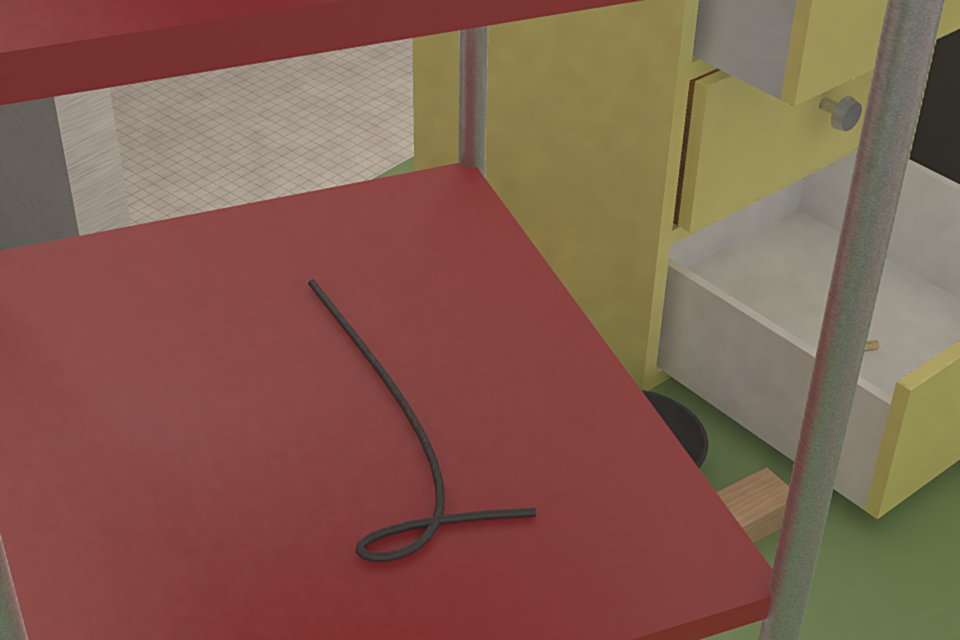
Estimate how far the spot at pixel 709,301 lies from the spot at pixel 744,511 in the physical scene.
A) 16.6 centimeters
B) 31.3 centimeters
A) 16.6 centimeters
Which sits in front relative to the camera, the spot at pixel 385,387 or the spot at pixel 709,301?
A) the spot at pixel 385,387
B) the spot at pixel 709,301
A) the spot at pixel 385,387
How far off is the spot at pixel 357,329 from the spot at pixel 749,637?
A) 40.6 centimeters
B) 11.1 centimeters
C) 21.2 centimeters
A) 40.6 centimeters
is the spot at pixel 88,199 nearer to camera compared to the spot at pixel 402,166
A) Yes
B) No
B) No
